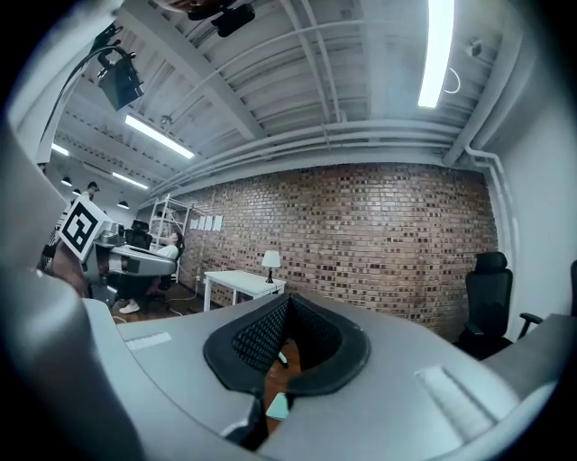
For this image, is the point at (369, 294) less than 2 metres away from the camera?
Yep.
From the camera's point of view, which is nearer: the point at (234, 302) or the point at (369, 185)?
point at (369, 185)
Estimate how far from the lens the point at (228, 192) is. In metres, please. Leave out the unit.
2.44
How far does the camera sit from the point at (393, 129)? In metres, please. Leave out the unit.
1.19
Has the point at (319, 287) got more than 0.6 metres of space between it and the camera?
Yep.
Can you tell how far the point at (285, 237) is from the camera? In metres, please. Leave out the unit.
1.79
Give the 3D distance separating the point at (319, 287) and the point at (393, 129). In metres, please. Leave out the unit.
2.13
